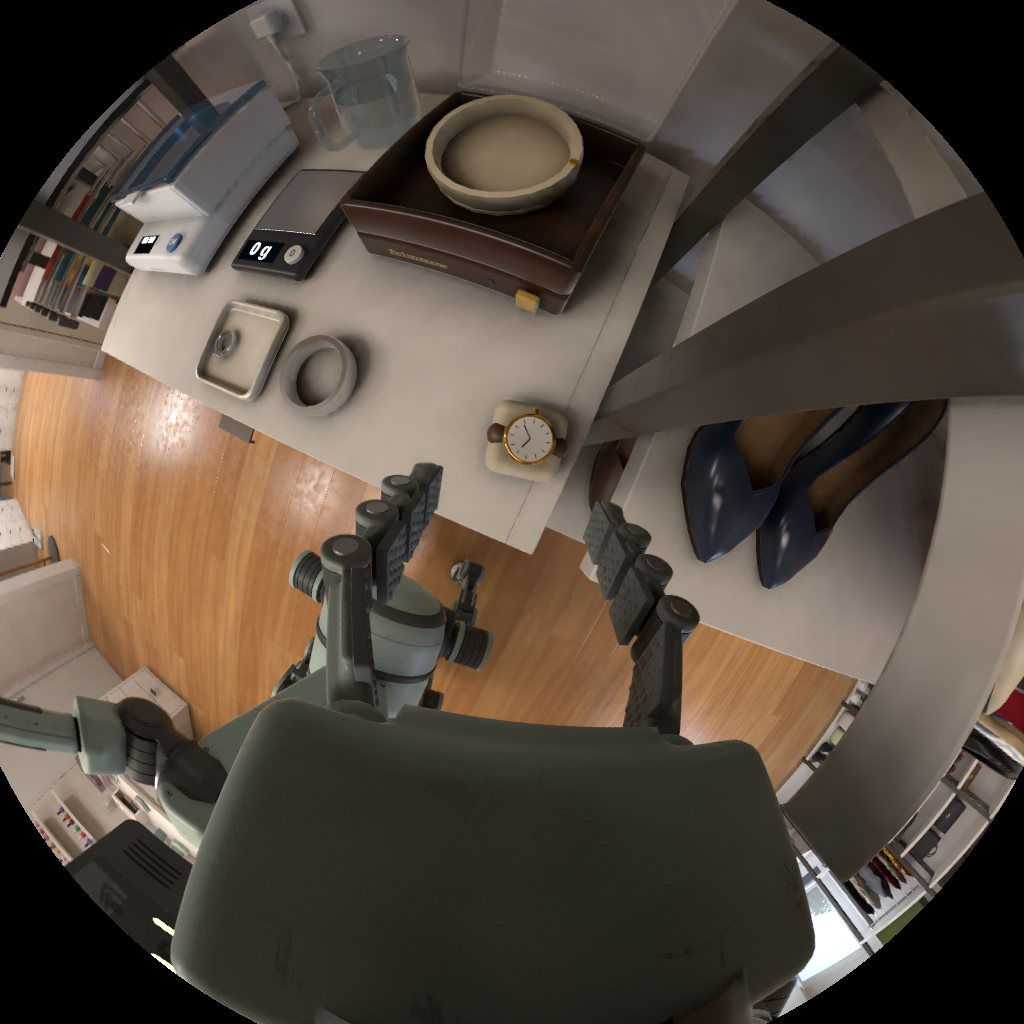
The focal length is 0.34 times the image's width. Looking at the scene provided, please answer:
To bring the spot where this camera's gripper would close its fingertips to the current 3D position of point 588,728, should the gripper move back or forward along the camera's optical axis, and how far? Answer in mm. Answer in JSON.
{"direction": "back", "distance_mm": 103}

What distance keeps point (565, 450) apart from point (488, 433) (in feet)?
0.168

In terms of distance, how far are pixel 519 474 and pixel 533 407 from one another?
0.147 ft

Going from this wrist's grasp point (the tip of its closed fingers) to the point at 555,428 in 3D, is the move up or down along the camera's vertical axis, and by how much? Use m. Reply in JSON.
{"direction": "up", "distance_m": 0.057}

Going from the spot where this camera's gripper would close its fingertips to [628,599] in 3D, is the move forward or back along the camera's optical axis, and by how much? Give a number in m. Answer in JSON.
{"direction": "back", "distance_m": 0.040}

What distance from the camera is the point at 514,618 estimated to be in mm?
1235

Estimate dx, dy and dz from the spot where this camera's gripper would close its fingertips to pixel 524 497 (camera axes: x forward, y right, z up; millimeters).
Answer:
(100, 7, 13)

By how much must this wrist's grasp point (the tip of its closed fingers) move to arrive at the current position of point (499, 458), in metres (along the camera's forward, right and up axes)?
(0.068, -0.010, 0.037)

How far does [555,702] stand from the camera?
4.273 feet

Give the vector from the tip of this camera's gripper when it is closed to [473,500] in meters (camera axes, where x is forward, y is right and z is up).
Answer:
(0.098, -0.030, 0.011)

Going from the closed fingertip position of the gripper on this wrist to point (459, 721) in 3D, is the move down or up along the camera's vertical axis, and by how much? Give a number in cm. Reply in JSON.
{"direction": "down", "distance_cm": 2.8}

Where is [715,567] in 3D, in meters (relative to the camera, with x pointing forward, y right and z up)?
(0.236, 0.160, -0.044)

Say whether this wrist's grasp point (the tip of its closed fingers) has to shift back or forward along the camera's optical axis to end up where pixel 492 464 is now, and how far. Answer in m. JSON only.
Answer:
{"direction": "forward", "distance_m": 0.070}

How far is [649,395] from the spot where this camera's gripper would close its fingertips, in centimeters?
9.4

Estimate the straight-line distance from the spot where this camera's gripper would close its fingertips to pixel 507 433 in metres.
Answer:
0.077

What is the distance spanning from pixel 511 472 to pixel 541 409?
46 mm

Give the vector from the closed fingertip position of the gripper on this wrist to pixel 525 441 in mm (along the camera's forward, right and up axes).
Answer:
(58, 6, 46)

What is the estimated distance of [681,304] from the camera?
41.6cm

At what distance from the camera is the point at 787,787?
1581mm

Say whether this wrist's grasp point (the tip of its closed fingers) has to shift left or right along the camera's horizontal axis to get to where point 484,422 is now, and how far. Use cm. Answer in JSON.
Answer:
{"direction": "left", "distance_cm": 2.2}
